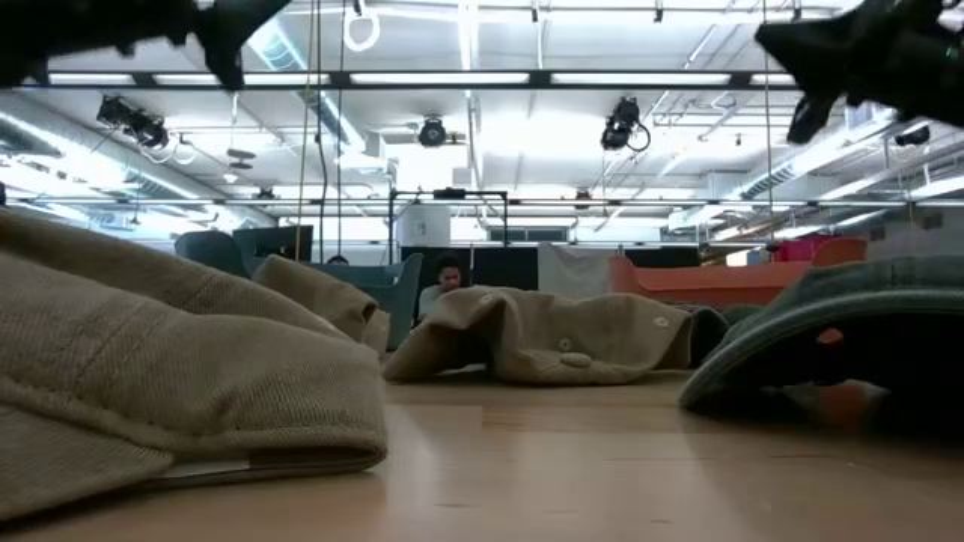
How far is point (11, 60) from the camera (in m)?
0.361
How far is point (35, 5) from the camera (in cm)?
35.8
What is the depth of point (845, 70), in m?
0.431
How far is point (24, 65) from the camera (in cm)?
37.1
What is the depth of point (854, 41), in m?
0.384
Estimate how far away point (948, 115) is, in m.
0.404
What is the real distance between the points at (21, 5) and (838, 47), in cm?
62.3
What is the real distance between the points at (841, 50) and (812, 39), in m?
0.025
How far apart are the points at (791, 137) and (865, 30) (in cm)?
11.5
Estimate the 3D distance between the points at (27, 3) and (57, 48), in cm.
3.4
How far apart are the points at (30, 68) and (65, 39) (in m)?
0.034
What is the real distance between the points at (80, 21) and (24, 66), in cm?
5.5
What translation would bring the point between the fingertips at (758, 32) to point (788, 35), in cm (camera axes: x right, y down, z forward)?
1.5, 1.2, -1.9
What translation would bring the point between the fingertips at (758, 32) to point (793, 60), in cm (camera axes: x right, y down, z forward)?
2.7, 2.8, -0.7
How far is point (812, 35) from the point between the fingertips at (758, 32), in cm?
4.3
